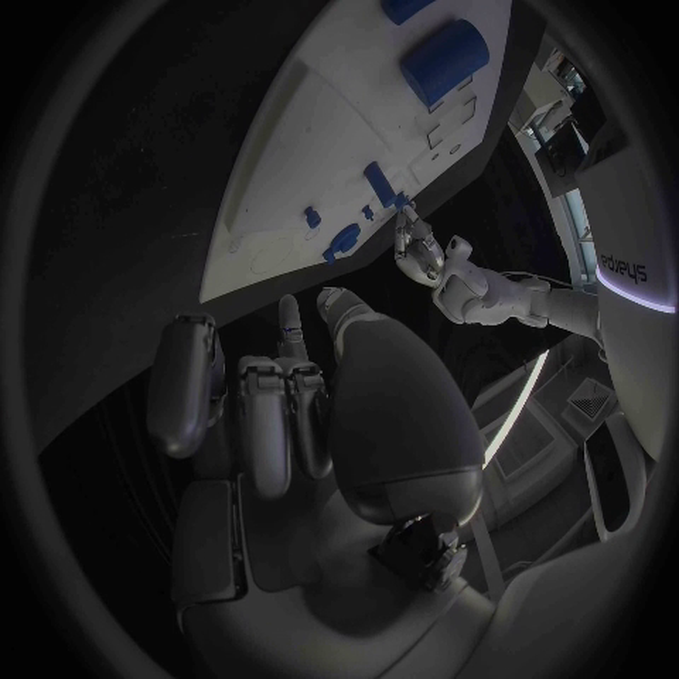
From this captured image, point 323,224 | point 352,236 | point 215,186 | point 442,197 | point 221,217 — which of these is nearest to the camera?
point 215,186

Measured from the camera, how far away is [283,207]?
14.1 centimetres

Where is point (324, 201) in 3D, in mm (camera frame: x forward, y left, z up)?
(172, 10, 111)

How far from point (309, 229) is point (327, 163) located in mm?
110

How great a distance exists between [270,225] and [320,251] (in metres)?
0.182

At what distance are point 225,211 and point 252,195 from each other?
2.9 centimetres

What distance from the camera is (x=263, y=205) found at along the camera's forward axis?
0.124 metres

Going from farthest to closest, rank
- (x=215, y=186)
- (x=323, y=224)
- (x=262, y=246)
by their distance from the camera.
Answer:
(x=323, y=224) > (x=262, y=246) > (x=215, y=186)

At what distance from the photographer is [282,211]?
144mm

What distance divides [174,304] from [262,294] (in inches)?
6.99

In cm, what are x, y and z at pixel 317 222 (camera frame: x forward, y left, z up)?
(16.8, 1.7, 8.9)

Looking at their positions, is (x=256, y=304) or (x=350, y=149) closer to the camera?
(x=350, y=149)

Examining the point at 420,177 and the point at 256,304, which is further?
the point at 256,304

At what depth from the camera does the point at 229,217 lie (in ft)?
0.387

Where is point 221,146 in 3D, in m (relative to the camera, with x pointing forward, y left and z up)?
(0.080, 0.069, 0.094)

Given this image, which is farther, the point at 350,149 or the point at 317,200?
the point at 317,200

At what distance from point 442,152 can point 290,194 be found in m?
0.247

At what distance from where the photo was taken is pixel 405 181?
0.252 m

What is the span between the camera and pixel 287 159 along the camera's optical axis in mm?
100

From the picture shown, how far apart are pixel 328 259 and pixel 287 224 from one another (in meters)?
0.184

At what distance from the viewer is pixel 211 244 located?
140 millimetres

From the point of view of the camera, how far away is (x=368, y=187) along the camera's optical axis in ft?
0.636

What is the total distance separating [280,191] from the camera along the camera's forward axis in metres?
0.123
